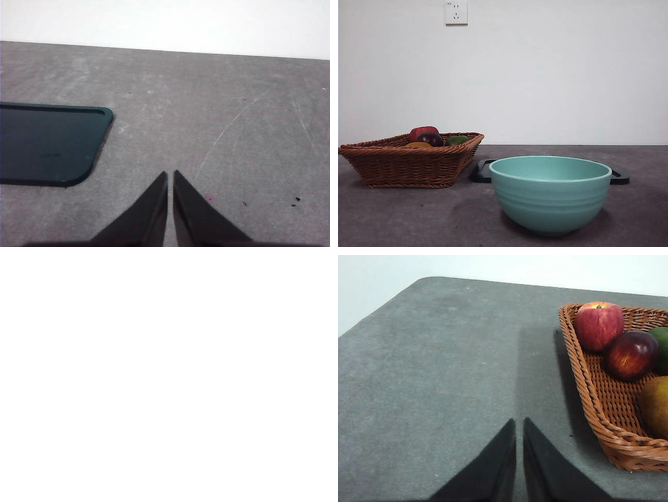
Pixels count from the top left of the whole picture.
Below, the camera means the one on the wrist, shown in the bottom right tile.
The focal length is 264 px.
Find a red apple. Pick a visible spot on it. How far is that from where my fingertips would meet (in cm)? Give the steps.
Where the fingertips would meet: pixel (522, 426), depth ≈ 12.3 cm
Red apple: pixel (598, 326), depth ≈ 36.5 cm
Forward = object depth − fingertip depth = 36.5 − 12.3 = 24.2 cm
Right of the fingertips ≈ 10.7 cm
Down from the fingertips ≈ -8.0 cm
Distance = √(forward² + right² + down²) = √(24.2² + 10.7² + (-8.0)²) = 27.6 cm
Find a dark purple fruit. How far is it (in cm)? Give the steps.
Pixel: (632, 354)
Opposite edges: (631, 330), (631, 381)
Size in the image = 381 − 330 = 51 px
Real size ≈ 6.4 cm
Depth = focal length × real size ÷ size in the image = 264 × 6.4 ÷ 51 = 33.1 cm
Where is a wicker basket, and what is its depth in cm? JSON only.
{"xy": [602, 415], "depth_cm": 21.1}
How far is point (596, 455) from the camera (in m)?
0.254
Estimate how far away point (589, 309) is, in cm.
37.8
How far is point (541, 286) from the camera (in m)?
0.714
